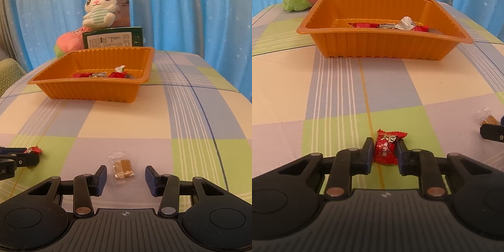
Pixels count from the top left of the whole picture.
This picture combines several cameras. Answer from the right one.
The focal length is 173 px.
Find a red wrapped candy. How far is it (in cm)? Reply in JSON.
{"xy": [387, 150], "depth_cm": 15.0}
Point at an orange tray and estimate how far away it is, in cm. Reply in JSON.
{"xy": [386, 47], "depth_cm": 25.6}
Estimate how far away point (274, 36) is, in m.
0.311
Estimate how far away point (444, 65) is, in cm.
28.9
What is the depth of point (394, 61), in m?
0.279
